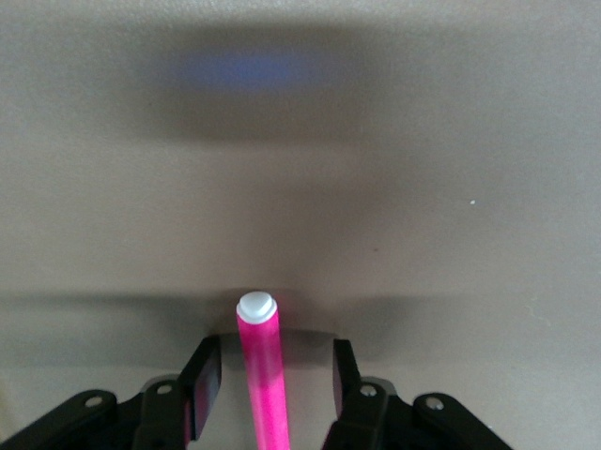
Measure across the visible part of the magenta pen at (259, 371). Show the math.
Actual span: about 1.6 cm
Endpoints: (247, 373), (283, 369)
Span in pixels = sqrt((283 - 247)^2 + (373 - 369)^2) = 36 px
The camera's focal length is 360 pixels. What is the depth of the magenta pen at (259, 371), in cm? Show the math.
Depth = focal length * actual span / span in pixels = 360 * 1.6 / 36 = 16.0 cm
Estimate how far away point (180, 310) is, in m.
0.146
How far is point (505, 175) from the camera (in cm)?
12.7
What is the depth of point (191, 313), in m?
0.147
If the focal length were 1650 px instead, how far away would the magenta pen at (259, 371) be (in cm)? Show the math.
Depth = focal length * actual span / span in pixels = 1650 * 1.6 / 36 = 73.3 cm
